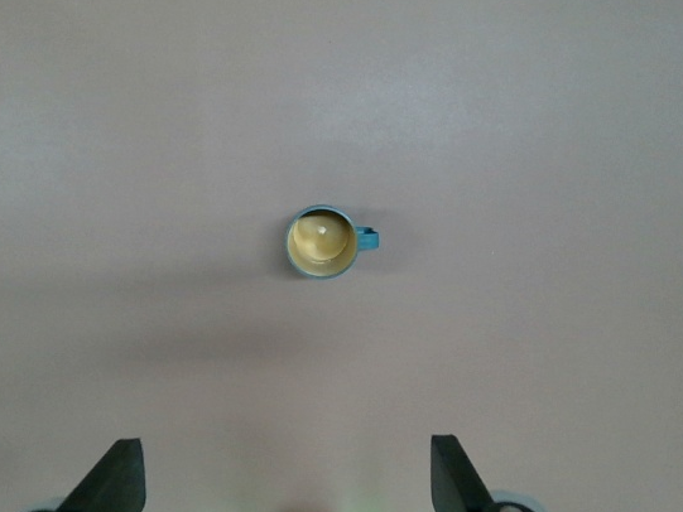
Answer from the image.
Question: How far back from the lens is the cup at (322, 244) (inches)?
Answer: 24.9 inches

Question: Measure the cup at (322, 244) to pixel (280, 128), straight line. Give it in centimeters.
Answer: 15.5 centimeters

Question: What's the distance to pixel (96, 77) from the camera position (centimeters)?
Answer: 59.4 centimeters

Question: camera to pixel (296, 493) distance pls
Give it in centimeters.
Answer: 70.0 centimeters

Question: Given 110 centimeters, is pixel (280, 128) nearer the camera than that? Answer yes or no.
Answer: yes

